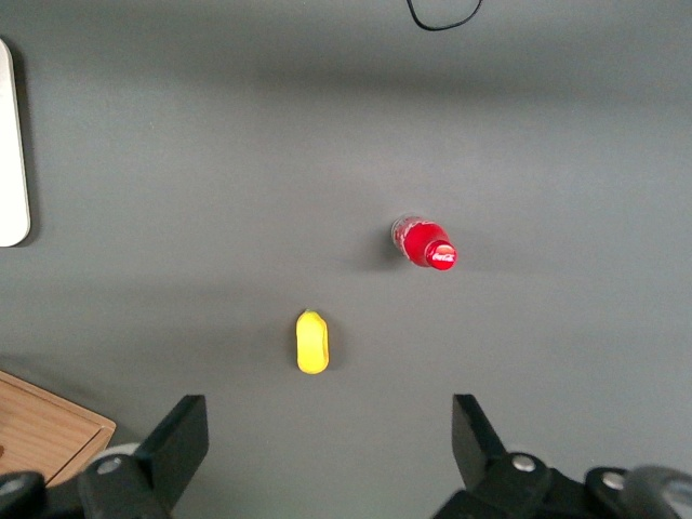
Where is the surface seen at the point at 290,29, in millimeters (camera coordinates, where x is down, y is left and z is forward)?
(-287, 79, 545)

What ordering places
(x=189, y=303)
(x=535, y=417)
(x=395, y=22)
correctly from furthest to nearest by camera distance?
(x=535, y=417)
(x=189, y=303)
(x=395, y=22)

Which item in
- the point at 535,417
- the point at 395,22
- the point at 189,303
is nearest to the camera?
the point at 395,22

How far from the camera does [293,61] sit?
55.3cm

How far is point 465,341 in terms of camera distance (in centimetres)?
63.6

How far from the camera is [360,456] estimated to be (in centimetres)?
66.6

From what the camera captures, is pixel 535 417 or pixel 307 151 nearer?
pixel 307 151

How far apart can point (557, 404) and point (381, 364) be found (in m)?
0.29

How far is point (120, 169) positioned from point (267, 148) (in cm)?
19.4

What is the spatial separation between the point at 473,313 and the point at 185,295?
0.41 m

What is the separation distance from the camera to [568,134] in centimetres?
59.2

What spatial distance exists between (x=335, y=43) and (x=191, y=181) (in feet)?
0.85

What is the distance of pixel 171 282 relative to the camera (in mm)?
597

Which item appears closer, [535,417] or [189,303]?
[189,303]

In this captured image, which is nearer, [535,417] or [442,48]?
[442,48]

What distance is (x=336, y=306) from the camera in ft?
2.02

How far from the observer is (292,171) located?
57.9 centimetres

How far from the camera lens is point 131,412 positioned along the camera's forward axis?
24.86 inches

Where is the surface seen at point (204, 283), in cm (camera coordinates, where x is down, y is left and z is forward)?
(3.8, 20.6, 59.9)

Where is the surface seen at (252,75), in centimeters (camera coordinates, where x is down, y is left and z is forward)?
(-23.3, 12.9, 55.3)

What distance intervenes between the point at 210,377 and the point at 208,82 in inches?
16.07

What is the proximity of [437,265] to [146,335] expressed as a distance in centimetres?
42.6

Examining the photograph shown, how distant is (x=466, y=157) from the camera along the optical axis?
0.59 meters
